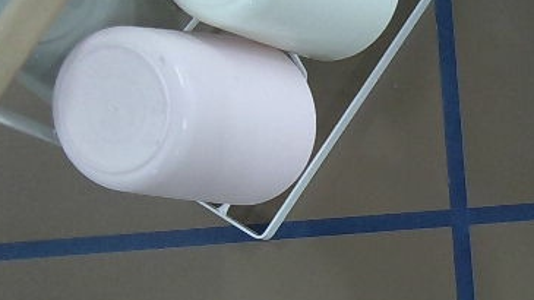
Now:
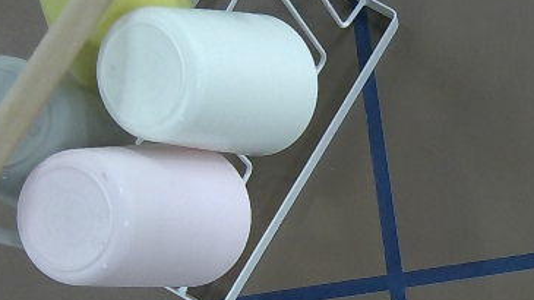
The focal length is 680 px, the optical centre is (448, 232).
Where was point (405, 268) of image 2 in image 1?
[471, 204]
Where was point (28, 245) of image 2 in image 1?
[65, 138]
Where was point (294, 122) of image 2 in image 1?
[371, 23]
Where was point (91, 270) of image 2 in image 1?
[140, 173]
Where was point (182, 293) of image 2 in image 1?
[222, 213]
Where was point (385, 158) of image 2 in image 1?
[456, 79]
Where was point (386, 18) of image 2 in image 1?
out of view
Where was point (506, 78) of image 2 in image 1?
out of view
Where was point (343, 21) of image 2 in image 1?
out of view
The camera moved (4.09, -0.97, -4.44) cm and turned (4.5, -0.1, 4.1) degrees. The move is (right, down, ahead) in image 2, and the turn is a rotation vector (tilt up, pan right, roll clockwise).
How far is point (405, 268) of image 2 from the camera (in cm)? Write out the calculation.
In image 1: (471, 204)
Lens distortion: small
Without the rotation = (471, 204) rotated by (-4.5, 0.1, -4.1) degrees = (472, 256)
Disparity in x = 472 - 405 = 67 px
Pixels from centre = 472 - 448 = 24 px
Depth = (focal length * move right - pixels from centre * move ahead) / disparity = (680 * 4.09 - 24 * (-4.44)) / 67 = (2781.2 - (-106.56)) / 67 = 2887.76 / 67 = 43.1 cm
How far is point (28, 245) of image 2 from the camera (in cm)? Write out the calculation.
In image 1: (65, 138)
Lens distortion: small
Without the rotation = (65, 138) rotated by (-4.5, 0.1, -4.1) degrees = (65, 219)
Disparity in x = 65 - 28 = 37 px
Pixels from centre = 65 - 448 = -383 px
Depth = (focal length * move right - pixels from centre * move ahead) / disparity = (680 * 4.09 - (-383) * (-4.44)) / 37 = (2781.2 - 1700.52) / 37 = 1080.68 / 37 = 29.2 cm
